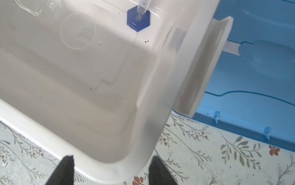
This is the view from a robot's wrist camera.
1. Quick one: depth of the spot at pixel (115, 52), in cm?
Its depth is about 31.5 centimeters.
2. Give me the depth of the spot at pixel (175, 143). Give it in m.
0.327 meters.
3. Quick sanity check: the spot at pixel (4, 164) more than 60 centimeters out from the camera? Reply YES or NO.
NO.
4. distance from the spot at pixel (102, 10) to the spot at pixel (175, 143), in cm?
They're about 23.4 centimeters apart.
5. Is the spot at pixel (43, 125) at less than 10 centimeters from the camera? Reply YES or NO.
NO.
